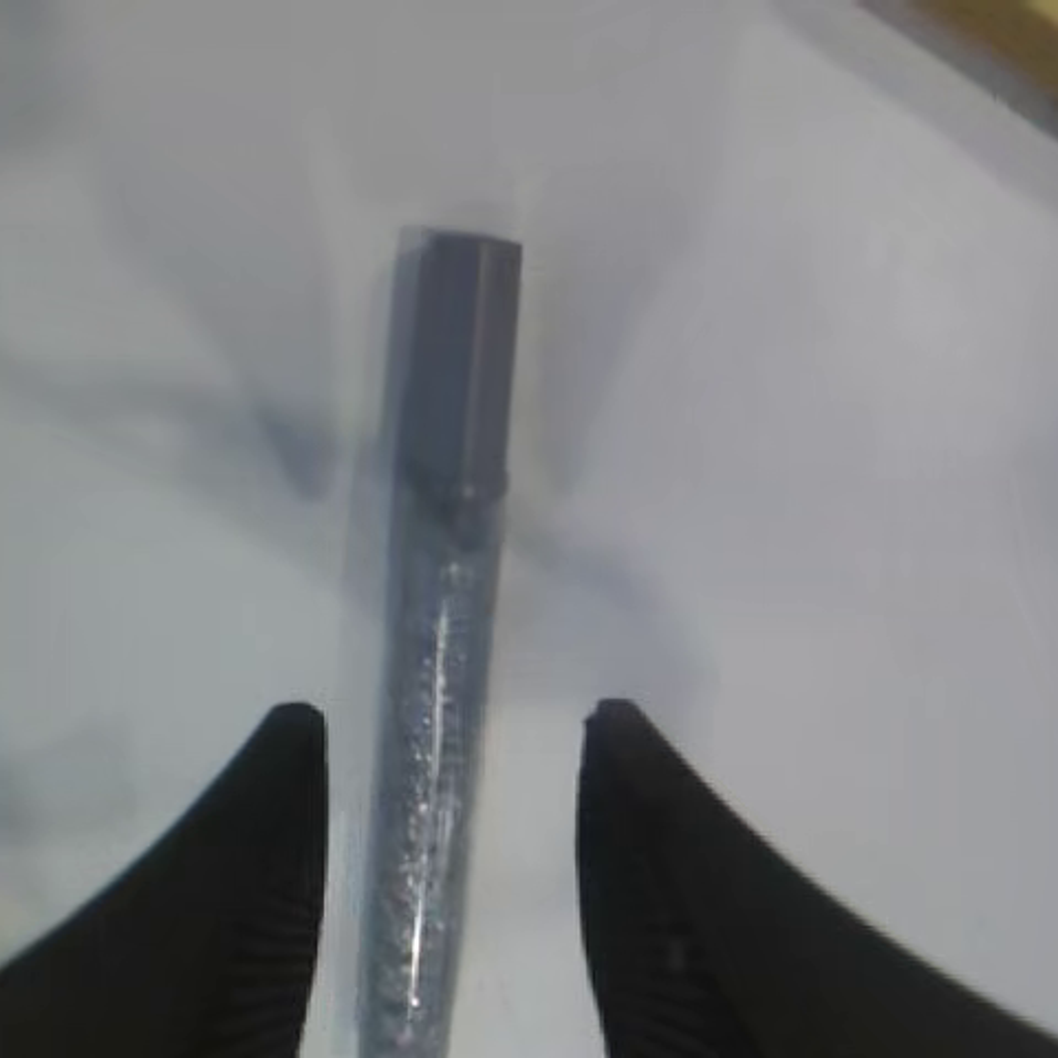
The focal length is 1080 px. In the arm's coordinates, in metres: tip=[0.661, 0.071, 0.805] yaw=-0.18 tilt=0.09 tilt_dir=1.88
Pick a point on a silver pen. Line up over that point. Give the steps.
Silver pen: pixel (444, 730)
Where the gripper would land: (460, 662)
Offset right in the image: about -0.002 m
Offset up in the image: about -0.012 m
Image right, in the arm's axes = (cos(yaw), sin(yaw)) = (cos(-0.18), sin(-0.18)) = (0.984, -0.179)
Image up, in the arm's axes = (-sin(yaw), cos(yaw)) = (0.179, 0.984)
Move = offset right * image right + offset up * image up = -0.002 * (0.984, -0.179) + (-0.012) * (0.179, 0.984) = (-0.004, -0.011) m
New position = tip + move = (0.661, 0.071) + (-0.004, -0.011) = (0.657, 0.060) m
Distance to move = sqrt((-0.004)^2 + (-0.011)^2) = 0.012 m
Lined up before the move (within 0.02 m)? 0.012 < 0.02, so yes
